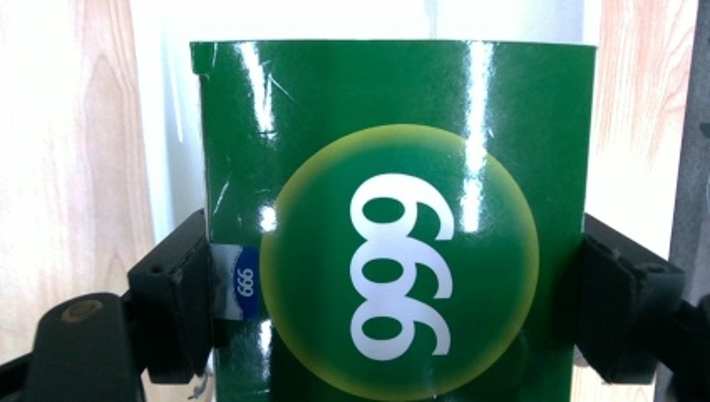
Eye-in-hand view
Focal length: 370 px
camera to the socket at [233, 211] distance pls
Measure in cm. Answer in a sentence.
I can't tell, because I don't see any socket.
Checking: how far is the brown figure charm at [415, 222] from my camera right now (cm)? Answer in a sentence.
I can't see the brown figure charm here.
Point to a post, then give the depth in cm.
I don't see any post in this image.
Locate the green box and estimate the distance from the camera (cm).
[394, 226], 7.4cm
